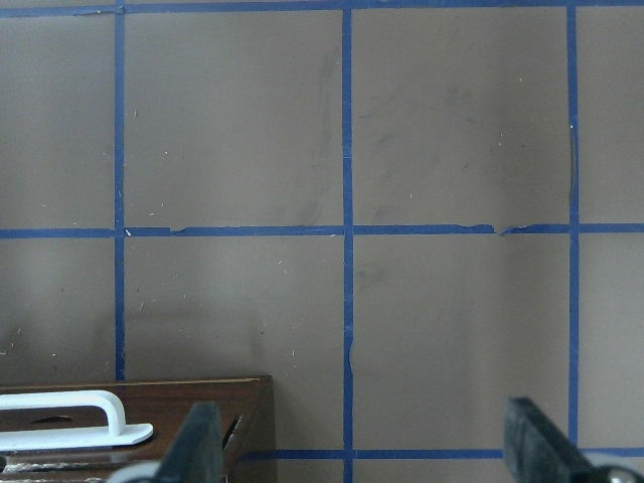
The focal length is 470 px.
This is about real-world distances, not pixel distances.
d(point column 416, row 367, point column 585, row 323) = 18 cm
sensor-to-point column 145, row 250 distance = 50 cm
point column 56, row 311 z-depth = 50 cm
distance camera to point column 378, row 261 = 49 cm
sensor-to-point column 585, row 323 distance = 49 cm
range to point column 416, row 367 = 49 cm
point column 257, row 151 depth (from camera) = 49 cm
dist point column 339, row 337 to point column 257, row 151 = 22 cm
